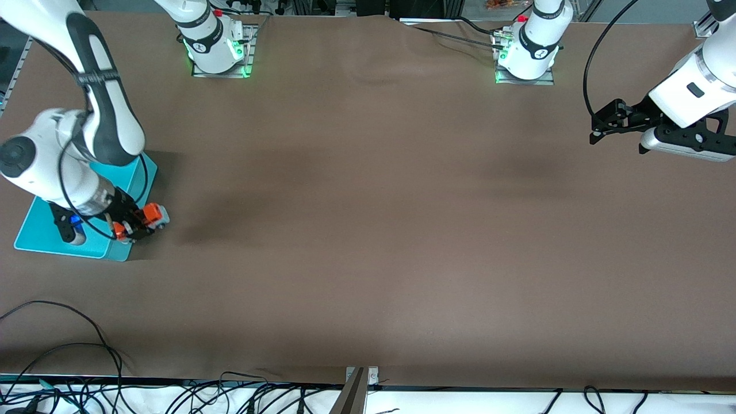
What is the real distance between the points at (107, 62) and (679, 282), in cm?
145.8
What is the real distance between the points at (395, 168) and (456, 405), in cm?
66.5
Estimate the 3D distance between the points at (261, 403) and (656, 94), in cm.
100.8
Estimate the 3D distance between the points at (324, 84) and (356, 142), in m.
0.241
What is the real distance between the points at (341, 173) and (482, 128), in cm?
46.9
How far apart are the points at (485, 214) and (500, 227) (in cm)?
5.6
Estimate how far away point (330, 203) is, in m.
1.109
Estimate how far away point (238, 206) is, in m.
1.105
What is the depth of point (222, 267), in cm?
104.8
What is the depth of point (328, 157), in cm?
115.7
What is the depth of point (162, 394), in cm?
95.5
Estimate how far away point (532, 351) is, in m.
0.980
